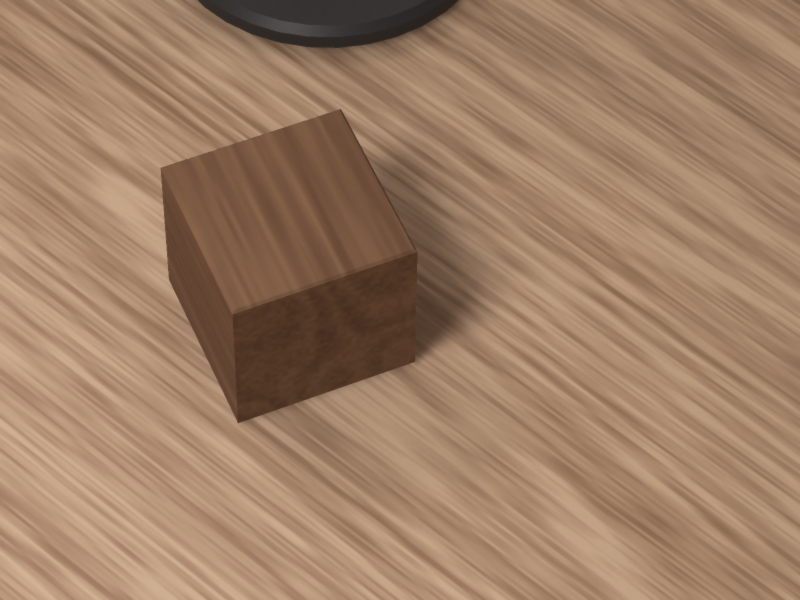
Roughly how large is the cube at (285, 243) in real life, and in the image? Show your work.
Actual size ≈ 6.0 cm
Edges: (249, 139), (335, 388)
Size in the image = √((335 − 249)² + (388 − 139)²) = 263 px
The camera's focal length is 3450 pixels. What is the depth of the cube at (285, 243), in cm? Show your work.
Distance from the camera = focal length × actual size ÷ size in the image = 3450 × 6.0 ÷ 263 = 78.7 cm
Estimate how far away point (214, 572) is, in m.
0.758
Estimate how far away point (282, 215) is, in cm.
76.1
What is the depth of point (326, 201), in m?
0.763
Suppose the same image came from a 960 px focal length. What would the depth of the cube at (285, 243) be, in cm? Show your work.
Distance from the camera = focal length × actual size ÷ size in the image = 960 × 6.0 ÷ 263 = 21.9 cm
